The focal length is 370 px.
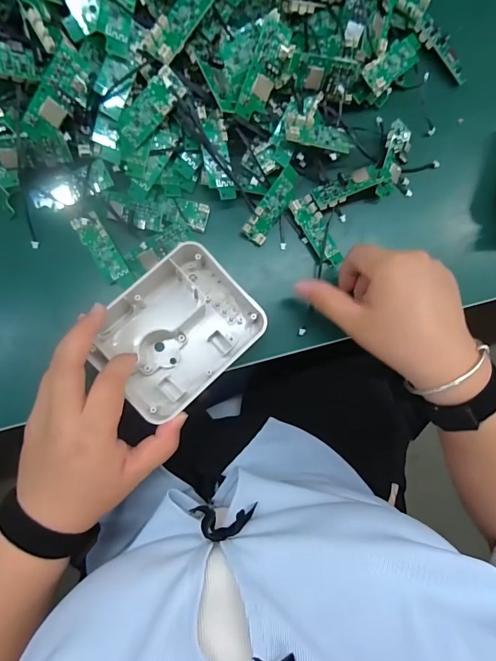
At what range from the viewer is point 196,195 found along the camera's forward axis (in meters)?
0.352

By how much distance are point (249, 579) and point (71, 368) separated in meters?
0.176

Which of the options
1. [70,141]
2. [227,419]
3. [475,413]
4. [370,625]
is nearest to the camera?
[370,625]

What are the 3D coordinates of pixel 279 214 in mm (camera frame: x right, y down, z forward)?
(30, -105, 349)

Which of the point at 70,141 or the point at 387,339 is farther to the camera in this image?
the point at 70,141

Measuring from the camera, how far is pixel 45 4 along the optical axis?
0.294m

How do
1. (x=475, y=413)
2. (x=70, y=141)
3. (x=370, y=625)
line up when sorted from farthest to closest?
1. (x=70, y=141)
2. (x=475, y=413)
3. (x=370, y=625)

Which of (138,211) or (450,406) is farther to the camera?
(138,211)

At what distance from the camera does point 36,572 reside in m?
0.277

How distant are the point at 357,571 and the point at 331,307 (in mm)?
186

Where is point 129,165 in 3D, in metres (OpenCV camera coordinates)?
(-0.098, -0.136, 0.326)

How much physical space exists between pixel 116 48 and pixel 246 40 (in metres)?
0.101

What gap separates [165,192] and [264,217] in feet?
0.296

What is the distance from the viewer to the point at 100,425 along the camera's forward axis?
255 mm

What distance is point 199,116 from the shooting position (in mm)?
317

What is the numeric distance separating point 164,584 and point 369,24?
0.449 meters

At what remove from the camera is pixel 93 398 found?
0.857ft

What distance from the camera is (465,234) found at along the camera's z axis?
0.385 metres

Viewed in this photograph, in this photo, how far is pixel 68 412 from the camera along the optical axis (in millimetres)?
249

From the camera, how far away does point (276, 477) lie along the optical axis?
34.8cm

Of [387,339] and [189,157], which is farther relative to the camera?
[189,157]

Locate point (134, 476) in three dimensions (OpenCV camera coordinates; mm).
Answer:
(-86, 112, 276)

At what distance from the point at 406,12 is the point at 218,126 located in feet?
0.709
